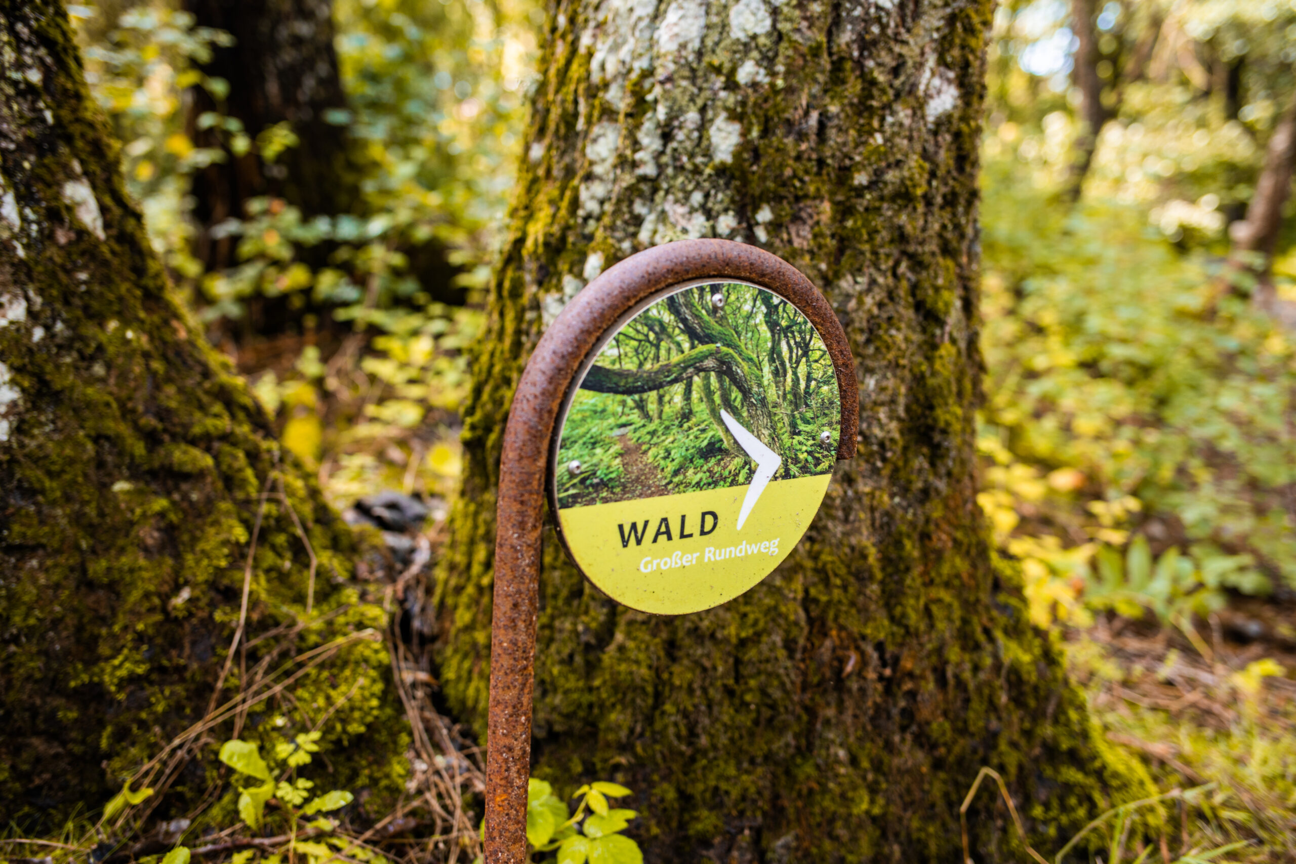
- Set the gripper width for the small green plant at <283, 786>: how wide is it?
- About 7.6 centimetres.
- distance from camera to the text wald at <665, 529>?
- About 30.6 centimetres.
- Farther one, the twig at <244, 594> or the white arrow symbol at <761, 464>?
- The twig.
